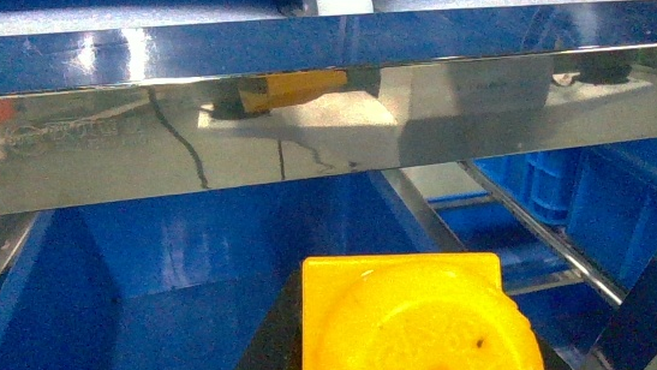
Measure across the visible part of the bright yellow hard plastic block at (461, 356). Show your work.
True span: about 3.0 cm
Edge pixels: (315, 356), (541, 356)
Apparent span = 541 - 315 = 226 px
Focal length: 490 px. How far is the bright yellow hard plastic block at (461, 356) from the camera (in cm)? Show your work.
Distance = focal length * true span / apparent span = 490 * 3.0 / 226 = 6.5 cm
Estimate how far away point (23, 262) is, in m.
0.414
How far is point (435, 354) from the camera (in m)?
0.061
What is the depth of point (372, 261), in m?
0.076
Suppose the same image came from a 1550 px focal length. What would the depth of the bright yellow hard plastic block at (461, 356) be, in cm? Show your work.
Distance = focal length * true span / apparent span = 1550 * 3.0 / 226 = 20.6 cm
